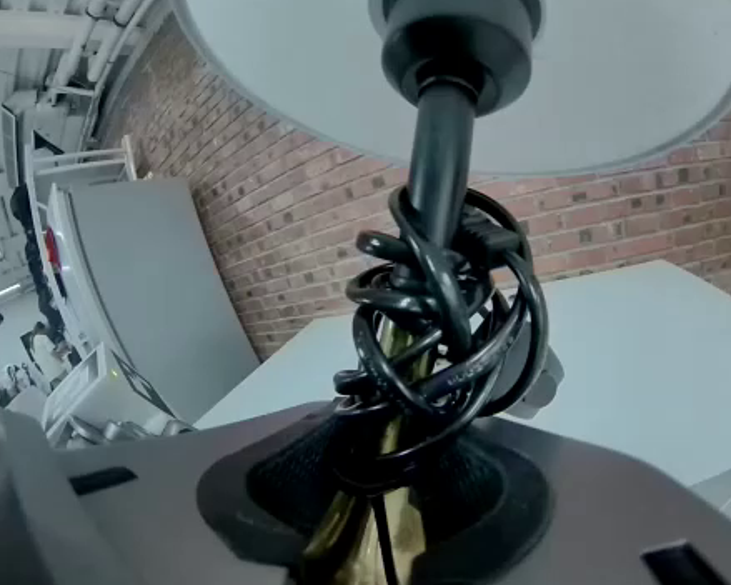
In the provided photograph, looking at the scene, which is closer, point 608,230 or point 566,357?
point 566,357

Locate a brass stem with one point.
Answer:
[357, 564]

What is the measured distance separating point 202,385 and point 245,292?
0.461 m

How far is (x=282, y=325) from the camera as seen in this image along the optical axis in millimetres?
1129

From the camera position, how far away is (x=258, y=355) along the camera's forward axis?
1307 millimetres

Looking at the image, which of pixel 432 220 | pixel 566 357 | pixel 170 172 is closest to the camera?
pixel 432 220

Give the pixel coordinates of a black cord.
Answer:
(438,334)

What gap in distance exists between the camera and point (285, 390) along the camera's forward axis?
2.034 ft

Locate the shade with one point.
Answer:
(623,15)

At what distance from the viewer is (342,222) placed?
811 mm

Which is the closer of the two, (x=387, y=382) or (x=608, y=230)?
(x=387, y=382)

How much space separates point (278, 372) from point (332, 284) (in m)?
0.364

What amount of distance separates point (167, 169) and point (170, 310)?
82.1 cm

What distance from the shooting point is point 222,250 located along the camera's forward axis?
110.7 cm

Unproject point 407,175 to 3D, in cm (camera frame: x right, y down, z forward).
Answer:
(11.9, -33.6, 67.3)

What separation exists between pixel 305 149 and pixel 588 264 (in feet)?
3.109

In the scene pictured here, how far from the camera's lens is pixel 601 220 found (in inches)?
19.94

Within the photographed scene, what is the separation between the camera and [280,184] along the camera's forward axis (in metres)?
0.844

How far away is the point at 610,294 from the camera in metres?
0.460

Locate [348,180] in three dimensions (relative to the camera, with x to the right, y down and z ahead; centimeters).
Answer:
(-5.4, -35.0, 74.4)
